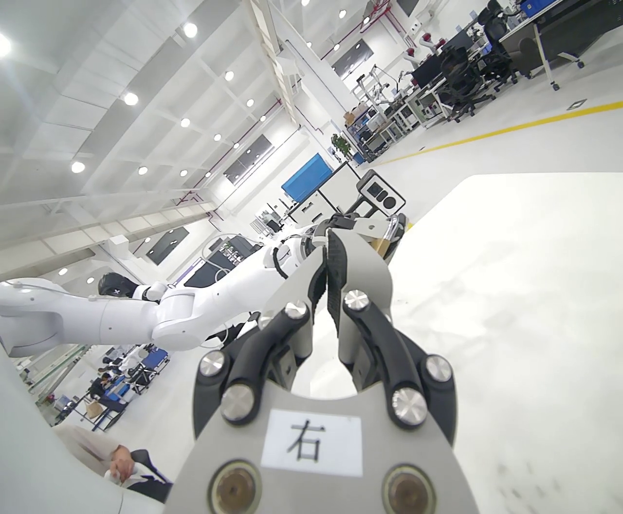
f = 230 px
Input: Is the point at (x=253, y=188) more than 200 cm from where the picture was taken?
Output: yes
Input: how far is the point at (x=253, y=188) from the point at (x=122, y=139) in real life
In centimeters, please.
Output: 293 cm
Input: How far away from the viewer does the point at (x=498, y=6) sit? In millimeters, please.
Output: 2683 mm
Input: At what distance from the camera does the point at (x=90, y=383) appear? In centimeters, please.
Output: 414 cm
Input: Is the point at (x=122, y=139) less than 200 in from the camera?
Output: yes
